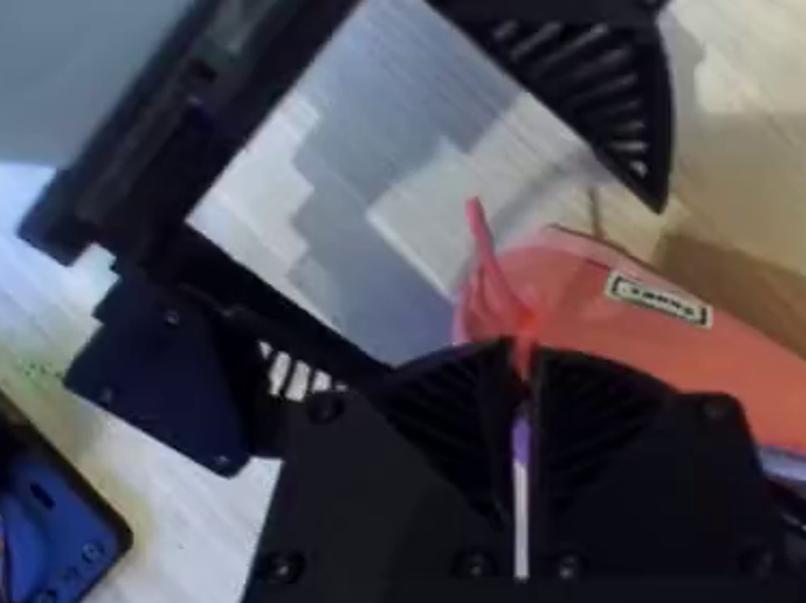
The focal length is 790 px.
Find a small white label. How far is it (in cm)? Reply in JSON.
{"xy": [626, 289], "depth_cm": 23.3}
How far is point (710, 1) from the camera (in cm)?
28.7
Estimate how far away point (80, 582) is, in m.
0.368
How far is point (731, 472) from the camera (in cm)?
14.2
